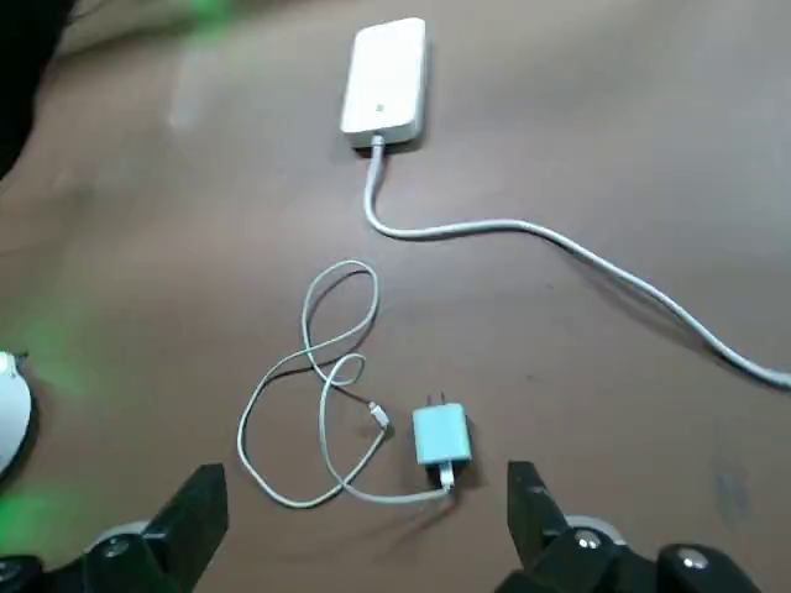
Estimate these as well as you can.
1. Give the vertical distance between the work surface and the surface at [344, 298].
0 cm
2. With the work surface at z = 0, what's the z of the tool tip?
25 cm
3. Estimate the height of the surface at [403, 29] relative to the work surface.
3 cm
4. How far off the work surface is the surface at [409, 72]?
3 cm
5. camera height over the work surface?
41 cm
